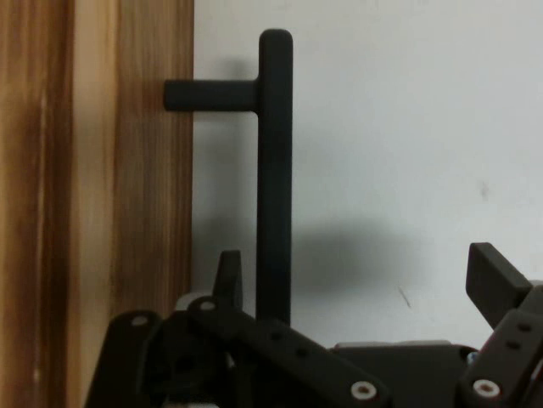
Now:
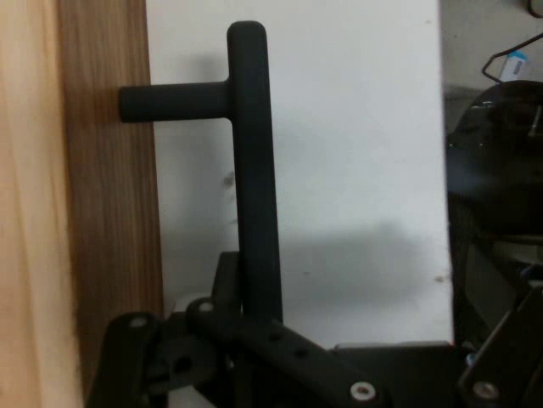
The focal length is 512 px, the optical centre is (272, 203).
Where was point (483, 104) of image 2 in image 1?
out of view
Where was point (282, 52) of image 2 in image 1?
out of view
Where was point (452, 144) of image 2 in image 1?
out of view
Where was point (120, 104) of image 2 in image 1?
moved
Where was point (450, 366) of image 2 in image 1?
on the gripper
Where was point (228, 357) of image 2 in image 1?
moved
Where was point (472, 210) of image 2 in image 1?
out of view
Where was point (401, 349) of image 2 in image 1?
on the gripper
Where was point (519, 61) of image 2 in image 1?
out of view
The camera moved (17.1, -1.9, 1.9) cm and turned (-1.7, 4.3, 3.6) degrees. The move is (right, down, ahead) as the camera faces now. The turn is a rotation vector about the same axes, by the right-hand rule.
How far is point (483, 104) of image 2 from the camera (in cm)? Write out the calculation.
Match in image 1: out of view, so can't triangulate
Depth ~ 65.4 cm
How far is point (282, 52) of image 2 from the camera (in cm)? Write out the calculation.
Match in image 1: out of view, so can't triangulate
Depth ~ 25.7 cm
